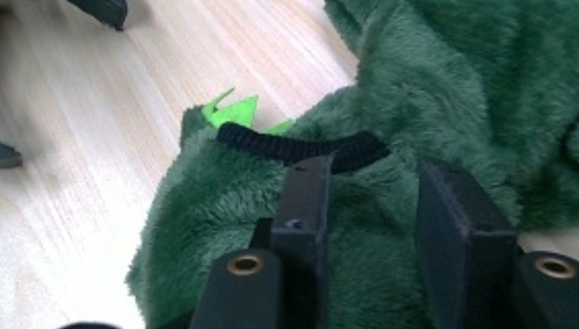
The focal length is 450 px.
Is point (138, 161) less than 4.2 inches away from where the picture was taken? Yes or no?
No
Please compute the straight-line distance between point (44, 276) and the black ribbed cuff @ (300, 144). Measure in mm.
122 millimeters
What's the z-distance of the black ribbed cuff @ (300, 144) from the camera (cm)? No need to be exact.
11 centimeters
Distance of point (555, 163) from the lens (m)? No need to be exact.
0.12 meters
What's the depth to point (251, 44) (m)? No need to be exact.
0.21 meters
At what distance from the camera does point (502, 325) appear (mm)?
70 millimeters
